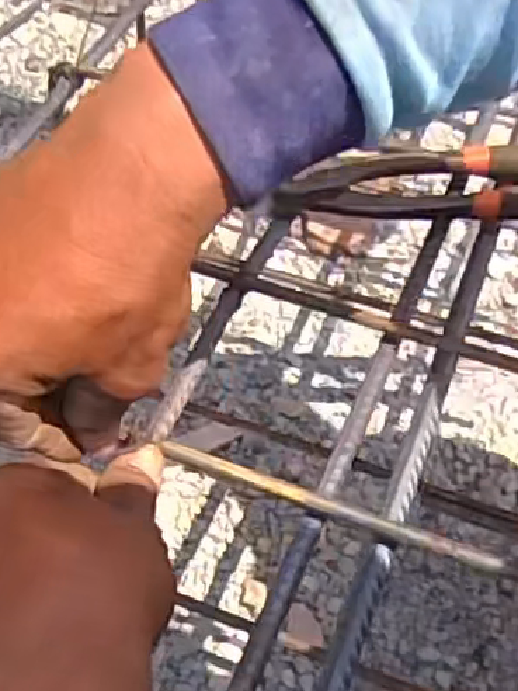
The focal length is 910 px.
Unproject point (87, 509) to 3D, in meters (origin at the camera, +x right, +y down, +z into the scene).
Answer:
(-0.057, 0.054, 0.292)

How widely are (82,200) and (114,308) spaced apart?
32 millimetres

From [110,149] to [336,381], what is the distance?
41.8 centimetres

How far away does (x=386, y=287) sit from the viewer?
0.735 metres

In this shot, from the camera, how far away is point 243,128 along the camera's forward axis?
0.830 feet

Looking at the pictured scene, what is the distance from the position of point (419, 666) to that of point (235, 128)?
1.259ft

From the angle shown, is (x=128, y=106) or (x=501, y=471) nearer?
(x=128, y=106)

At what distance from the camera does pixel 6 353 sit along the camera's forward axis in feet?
0.881

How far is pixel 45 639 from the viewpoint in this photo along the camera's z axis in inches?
9.31

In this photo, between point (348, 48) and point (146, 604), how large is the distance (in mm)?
167

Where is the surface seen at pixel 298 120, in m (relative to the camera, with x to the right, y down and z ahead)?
(0.010, -0.060, 0.254)

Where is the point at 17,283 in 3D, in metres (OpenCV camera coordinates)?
(-0.072, -0.018, 0.264)

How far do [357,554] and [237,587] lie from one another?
0.081 metres

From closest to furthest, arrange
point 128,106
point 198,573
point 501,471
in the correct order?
point 128,106, point 198,573, point 501,471

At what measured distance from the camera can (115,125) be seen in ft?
0.848

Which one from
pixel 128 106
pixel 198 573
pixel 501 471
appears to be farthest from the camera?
pixel 501 471

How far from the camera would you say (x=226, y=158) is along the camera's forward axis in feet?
0.841

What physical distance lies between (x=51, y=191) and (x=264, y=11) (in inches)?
3.02

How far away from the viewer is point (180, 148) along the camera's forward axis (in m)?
0.255

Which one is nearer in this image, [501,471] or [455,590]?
[455,590]

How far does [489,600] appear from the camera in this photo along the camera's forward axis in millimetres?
564

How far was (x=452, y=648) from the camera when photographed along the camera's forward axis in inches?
21.34
